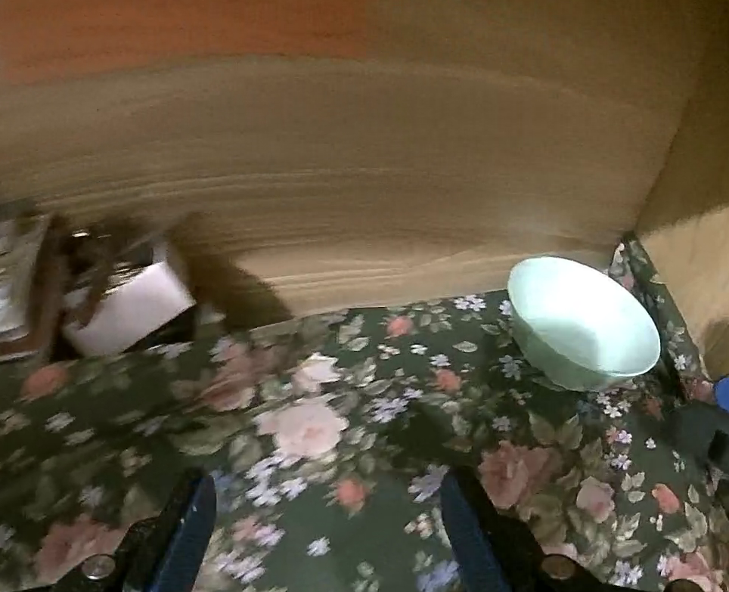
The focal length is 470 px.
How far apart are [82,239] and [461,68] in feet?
0.856

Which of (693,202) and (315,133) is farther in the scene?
(693,202)

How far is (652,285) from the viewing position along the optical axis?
0.384m

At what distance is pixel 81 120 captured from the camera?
216mm

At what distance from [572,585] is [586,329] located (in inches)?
14.66

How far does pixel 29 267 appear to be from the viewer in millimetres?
195

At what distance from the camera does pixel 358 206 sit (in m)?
0.323

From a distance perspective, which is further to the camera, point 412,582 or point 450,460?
point 450,460

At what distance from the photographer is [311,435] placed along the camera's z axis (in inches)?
10.89

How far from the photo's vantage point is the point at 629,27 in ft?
0.886

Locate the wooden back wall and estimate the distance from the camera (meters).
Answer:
(330, 172), 0.298 meters

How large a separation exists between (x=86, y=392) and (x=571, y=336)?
0.382m

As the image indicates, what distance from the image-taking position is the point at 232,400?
29.1 centimetres

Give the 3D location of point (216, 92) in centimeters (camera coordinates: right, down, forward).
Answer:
(-8.1, -11.9, 23.8)

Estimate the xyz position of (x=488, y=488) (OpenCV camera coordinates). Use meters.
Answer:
(0.081, 0.119, 0.267)

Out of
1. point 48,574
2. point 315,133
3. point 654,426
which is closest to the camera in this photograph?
point 48,574

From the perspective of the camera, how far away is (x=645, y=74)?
0.303 meters

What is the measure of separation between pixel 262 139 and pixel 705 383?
396mm

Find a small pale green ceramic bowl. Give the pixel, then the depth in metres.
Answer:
(584,323), 0.396 metres
